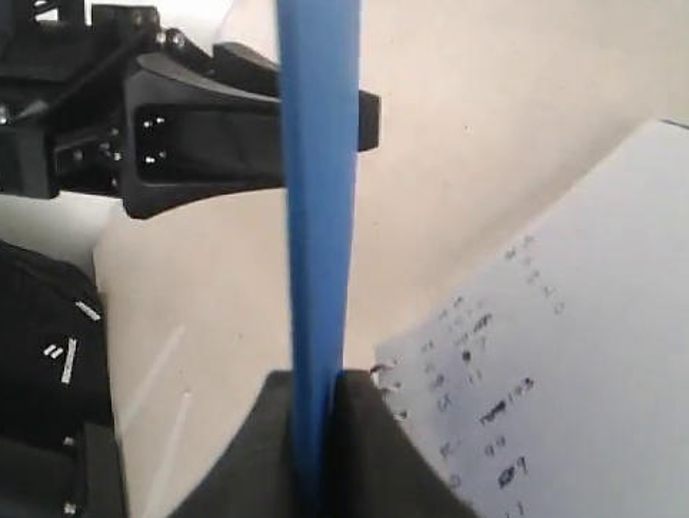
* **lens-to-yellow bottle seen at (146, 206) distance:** Not visible
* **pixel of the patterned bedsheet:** No patterned bedsheet in this image
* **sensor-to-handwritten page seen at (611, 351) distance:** 24.2 centimeters
